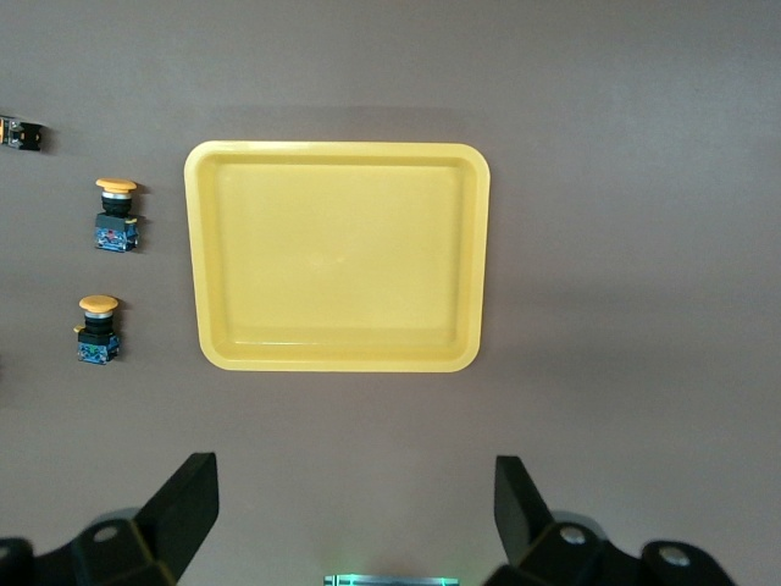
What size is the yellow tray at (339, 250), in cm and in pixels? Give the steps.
True size ≈ 33.2 cm
Edge pixels: (191, 255), (484, 257)
Size in pixels = √((484 − 191)² + (257 − 255)²) = 293 px
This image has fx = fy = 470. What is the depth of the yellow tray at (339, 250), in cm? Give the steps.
Depth = focal length × true size ÷ size in pixels = 470 × 33.2 ÷ 293 = 53.3 cm
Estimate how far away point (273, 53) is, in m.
0.507
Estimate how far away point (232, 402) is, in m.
0.603
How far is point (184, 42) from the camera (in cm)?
50.4
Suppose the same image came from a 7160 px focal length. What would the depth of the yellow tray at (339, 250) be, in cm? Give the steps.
Depth = focal length × true size ÷ size in pixels = 7160 × 33.2 ÷ 293 = 811.3 cm
